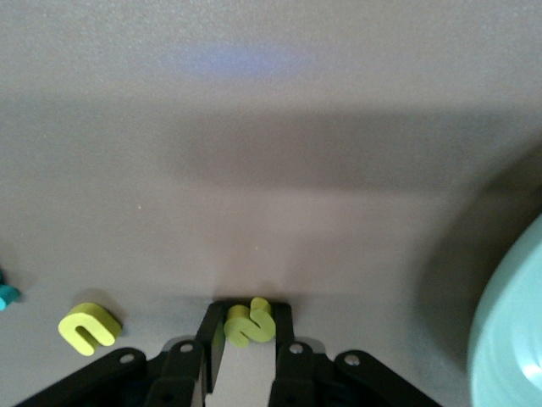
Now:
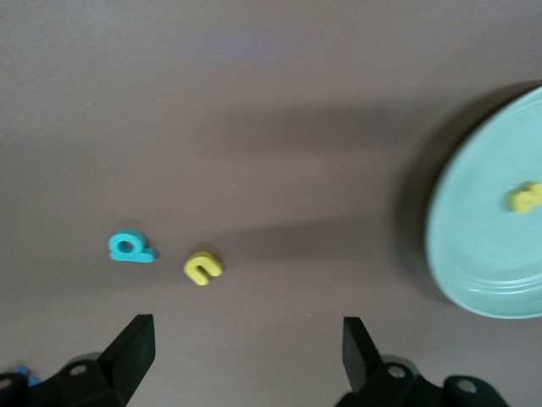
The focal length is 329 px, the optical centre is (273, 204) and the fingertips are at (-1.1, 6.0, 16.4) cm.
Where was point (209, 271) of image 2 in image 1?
[96, 336]
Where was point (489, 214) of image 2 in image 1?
out of view
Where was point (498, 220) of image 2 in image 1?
out of view
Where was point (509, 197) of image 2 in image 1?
out of view
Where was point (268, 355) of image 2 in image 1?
out of view
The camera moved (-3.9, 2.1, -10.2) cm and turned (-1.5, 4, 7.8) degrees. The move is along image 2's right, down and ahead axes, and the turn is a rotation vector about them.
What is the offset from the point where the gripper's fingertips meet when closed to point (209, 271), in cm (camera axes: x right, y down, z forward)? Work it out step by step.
Match in image 1: (96, 336)
Lens distortion: small
Corrected for the turn = (96, 336) rotated by (1.5, -4, -7.8) degrees = (87, 356)
Disparity in x = 87 - 209 = -122 px
Pixels from centre = 87 - 273 = -186 px
Depth = (focal length × move right - pixels from centre × move ahead) / disparity = (329 × (-3.9) - (-186) × (-10.2)) / (-122) = (-1283.1 - 1897.2) / (-122) = -3180.3 / (-122) = 26.1 cm
Right of the camera = (x - centre x) × depth / focal length = (209 - 273) × 26.1 / 329 = -5.1 cm
Down from the camera = (y - centre y) × depth / focal length = (271 - 204) × 26.1 / 329 = 5.3 cm
From the fingertips = (right, down, depth) - fingertips = (-5.1, 5.3, 26.1) - (-1.1, 6.0, 16.4) = (-4.0, -0.7, 9.7) cm
Would the fingertips close on that exact spot? no
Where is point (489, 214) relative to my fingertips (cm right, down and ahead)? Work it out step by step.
Match in image 1: out of view, so can't triangulate
Depth by eye ≈ 26.1 cm
Right of the camera ≈ 17.4 cm
Down from the camera ≈ 0.8 cm
From the fingertips = (right, down, depth) - fingertips = (17.4, 0.8, 26.1) - (-1.1, 6.0, 16.4) = (18.5, -5.2, 9.7) cm
Would the fingertips close on that exact spot? no
